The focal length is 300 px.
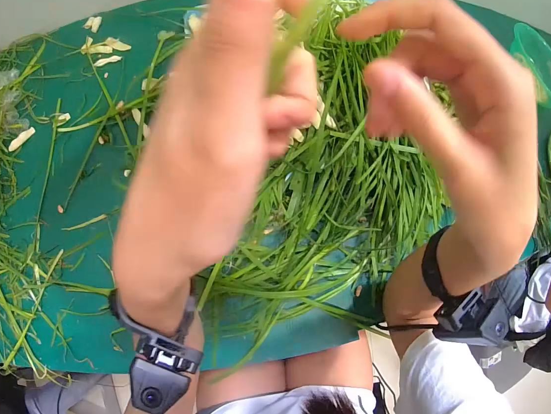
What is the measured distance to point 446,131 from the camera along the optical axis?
9.8 centimetres

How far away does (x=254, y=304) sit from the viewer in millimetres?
350

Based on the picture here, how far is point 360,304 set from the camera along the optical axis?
359 mm

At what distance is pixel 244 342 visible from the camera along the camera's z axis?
352mm

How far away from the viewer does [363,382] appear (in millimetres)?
494

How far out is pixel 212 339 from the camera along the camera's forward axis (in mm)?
334

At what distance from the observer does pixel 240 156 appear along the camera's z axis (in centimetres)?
8.0

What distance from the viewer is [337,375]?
479 millimetres

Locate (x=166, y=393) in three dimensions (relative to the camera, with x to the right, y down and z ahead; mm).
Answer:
(-54, 99, 129)

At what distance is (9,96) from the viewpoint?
342 mm

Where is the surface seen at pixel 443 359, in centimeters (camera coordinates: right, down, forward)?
(15.9, 14.0, 22.3)
